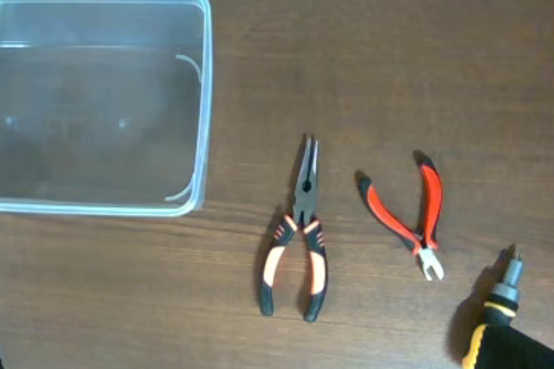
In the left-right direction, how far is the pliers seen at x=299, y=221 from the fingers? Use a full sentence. The sideways correction needed to align the end effector with the pliers seen at x=299, y=221 is 0.057 metres right.
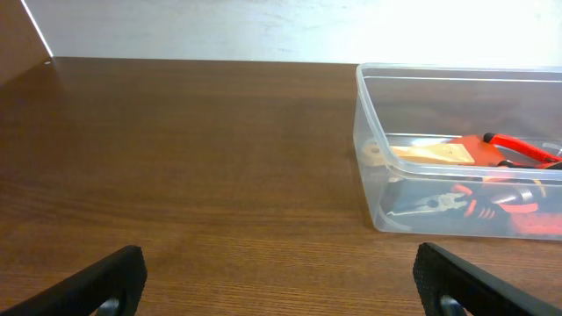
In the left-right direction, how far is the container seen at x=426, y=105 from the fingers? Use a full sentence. The sideways correction needed to align the end effector with the container is 0.185 metres right.
